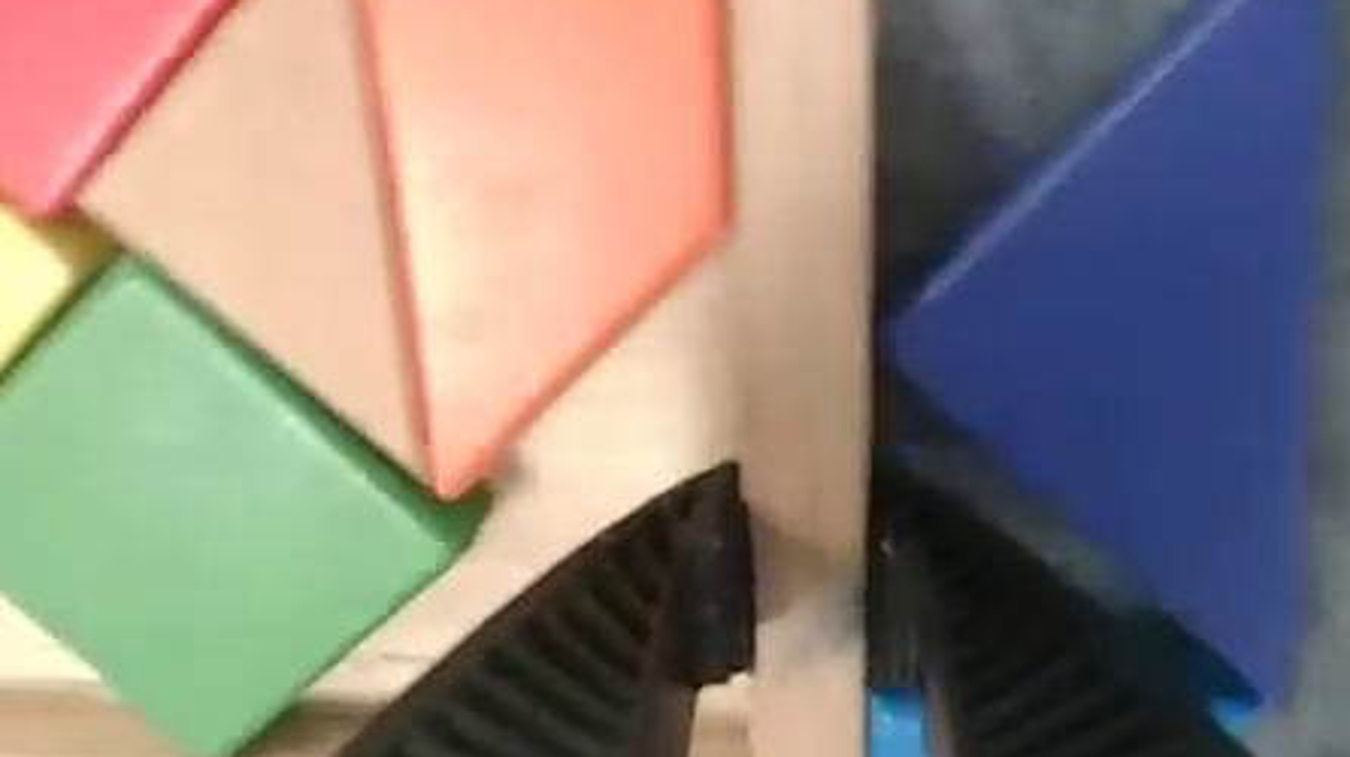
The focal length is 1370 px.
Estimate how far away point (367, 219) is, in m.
0.118
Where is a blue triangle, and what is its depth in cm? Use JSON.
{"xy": [1109, 331], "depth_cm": 11.7}
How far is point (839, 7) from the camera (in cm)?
10.8
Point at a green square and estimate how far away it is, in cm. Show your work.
Position in the image: (149, 489)
Edge pixels: (23, 361), (354, 640)
Apparent span = √((354 − 23)² + (640 − 361)²) = 433 px
Actual span ≈ 3.8 cm
Distance = focal length × actual span / apparent span = 1370 × 3.8 / 433 = 12.0 cm
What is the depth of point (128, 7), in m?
0.111
